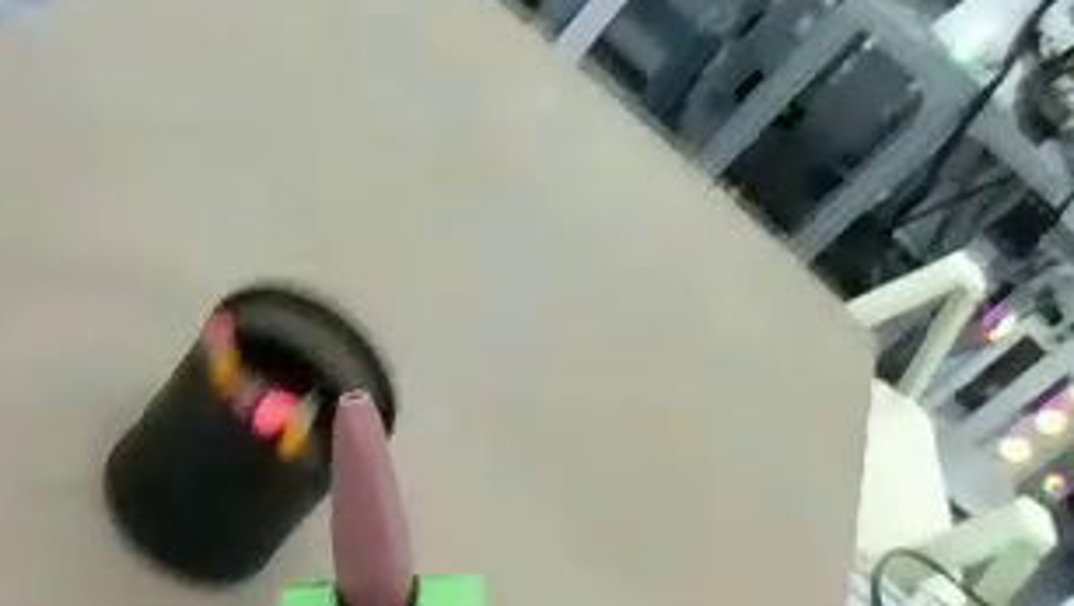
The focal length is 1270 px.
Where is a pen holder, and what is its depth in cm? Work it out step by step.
Position in the image: (215, 471)
Opposite edges: (141, 547), (345, 320)
Apparent size = sqrt((345 - 141)**2 + (547 - 320)**2) = 305 px
True size ~ 12.3 cm
Distance = focal length * true size / apparent size = 1270 * 12.3 / 305 = 51.2 cm
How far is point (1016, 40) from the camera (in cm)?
221.7
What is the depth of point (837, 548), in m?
0.778
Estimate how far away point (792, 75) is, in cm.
237.5
